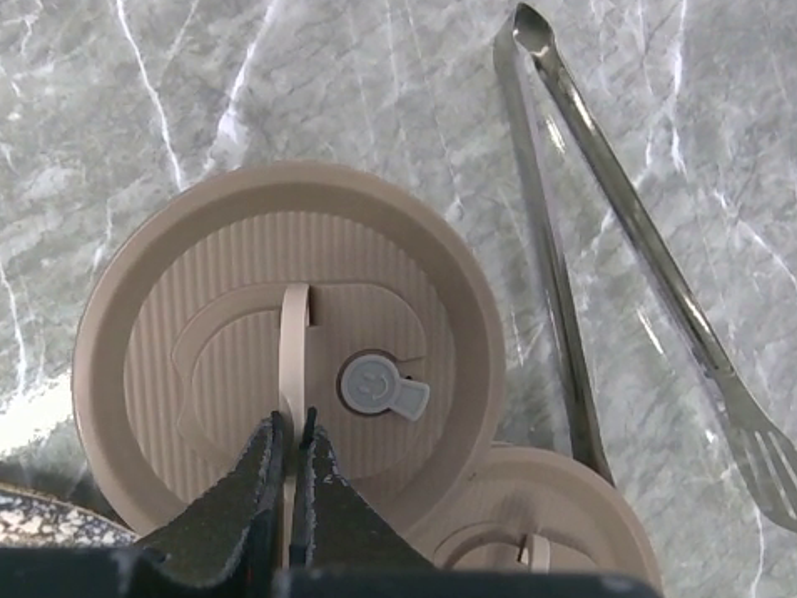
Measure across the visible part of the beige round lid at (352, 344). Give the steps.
Physical size ≈ 11.1 cm
Opposite edges: (76, 350), (502, 342)
Apparent size = √((502 - 76)² + (350 - 342)²) = 426 px
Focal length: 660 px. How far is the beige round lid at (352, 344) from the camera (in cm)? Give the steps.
Depth = focal length · physical size / apparent size = 660 · 11.1 / 426 = 17.2 cm
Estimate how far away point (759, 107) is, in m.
0.328
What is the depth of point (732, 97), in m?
0.325
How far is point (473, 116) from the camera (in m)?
0.298
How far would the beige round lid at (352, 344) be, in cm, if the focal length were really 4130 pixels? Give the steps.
Depth = focal length · physical size / apparent size = 4130 · 11.1 / 426 = 107.6 cm
